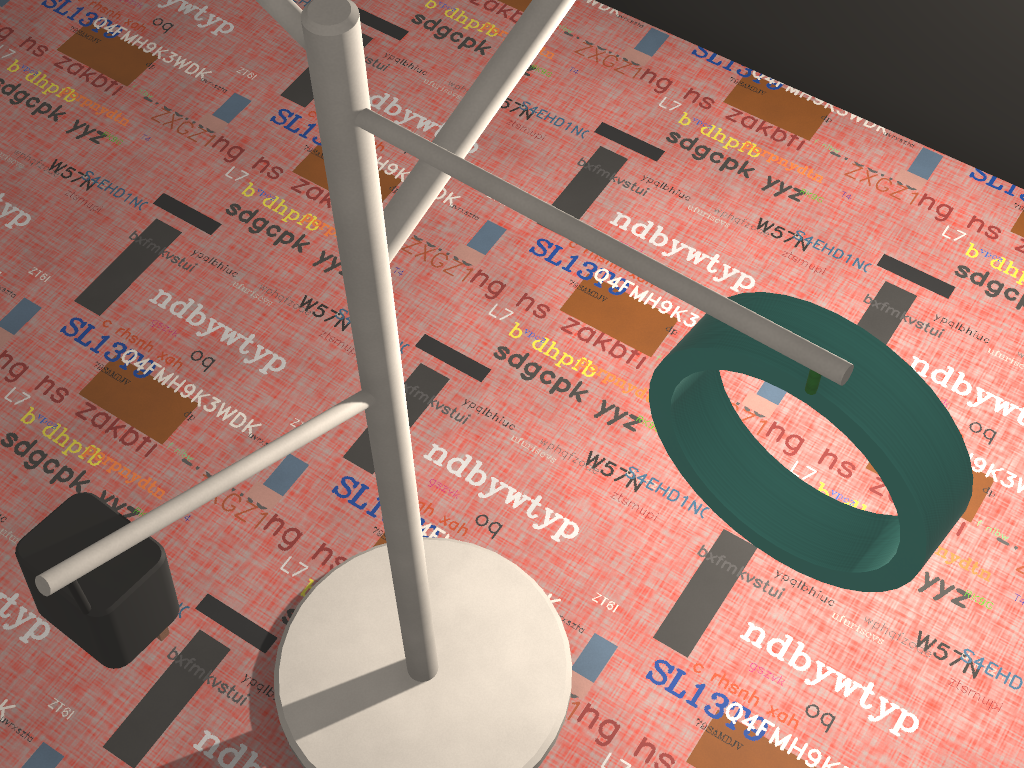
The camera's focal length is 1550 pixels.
| camera depth of the spot at pixel (417, 269) | 95.2 cm |
| nearest pick (the spot at pixel (343, 317), the charger located at (110, 589)) | The charger located at (110, 589) |
| the spot at pixel (975, 368) camera range | 90.8 cm |
| camera range to the spot at pixel (956, 533) | 84.8 cm |
| d(the charger located at (110, 589), the spot at pixel (884, 596)) | 47.1 cm |
| dist the spot at pixel (311, 657) to the spot at pixel (956, 533) | 35.5 cm |
| the spot at pixel (343, 317) → the spot at pixel (542, 343) length | 12.1 cm |
| the spot at pixel (884, 596) distance from viewpoint | 82.7 cm |
